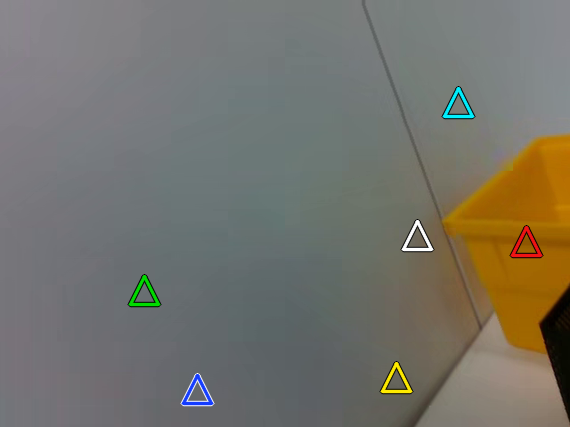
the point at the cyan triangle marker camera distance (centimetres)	44.9
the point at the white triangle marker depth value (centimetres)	40.8
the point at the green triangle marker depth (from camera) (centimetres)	26.2
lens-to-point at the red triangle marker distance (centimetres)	35.1
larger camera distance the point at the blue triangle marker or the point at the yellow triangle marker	point at the yellow triangle marker
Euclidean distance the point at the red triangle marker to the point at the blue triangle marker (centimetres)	22.5
